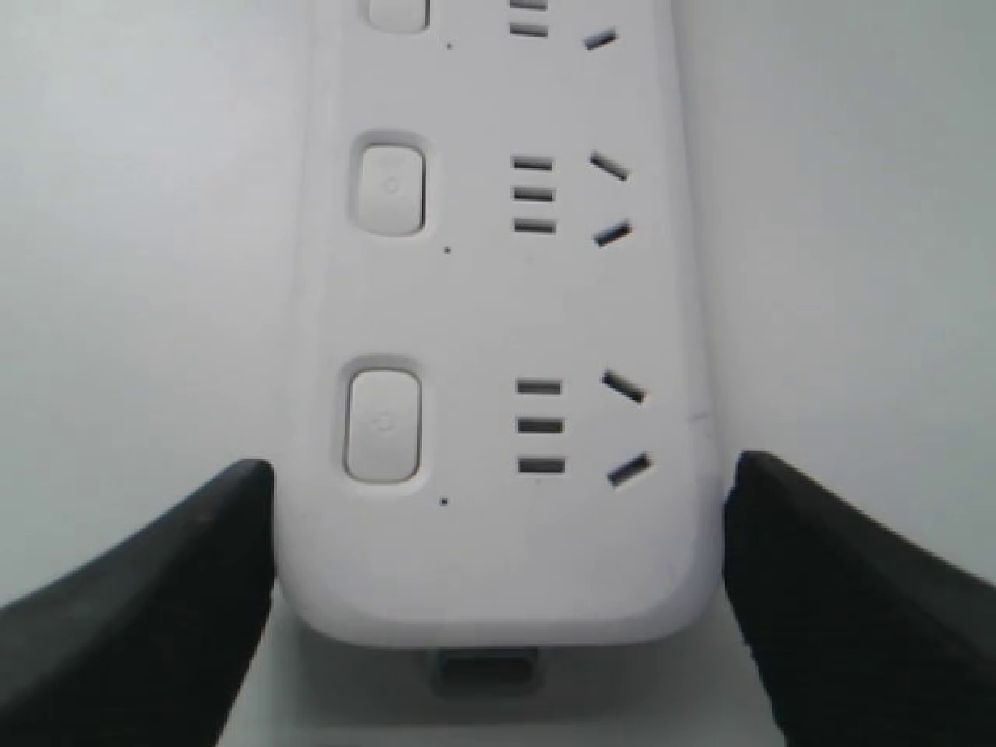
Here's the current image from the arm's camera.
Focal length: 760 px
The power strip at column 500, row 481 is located 10 mm from the end effector's fingertips.
